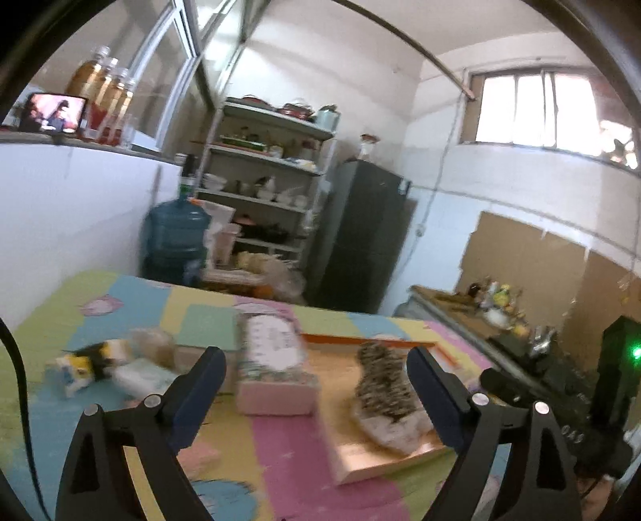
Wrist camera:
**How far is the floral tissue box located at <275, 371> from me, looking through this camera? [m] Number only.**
0.232

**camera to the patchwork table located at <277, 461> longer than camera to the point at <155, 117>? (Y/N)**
N.

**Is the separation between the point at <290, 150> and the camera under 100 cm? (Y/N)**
N.

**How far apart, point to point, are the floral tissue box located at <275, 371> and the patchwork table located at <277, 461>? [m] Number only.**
0.094

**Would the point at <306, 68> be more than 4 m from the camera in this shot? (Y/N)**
N.

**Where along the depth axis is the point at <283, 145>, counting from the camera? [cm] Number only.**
202.7

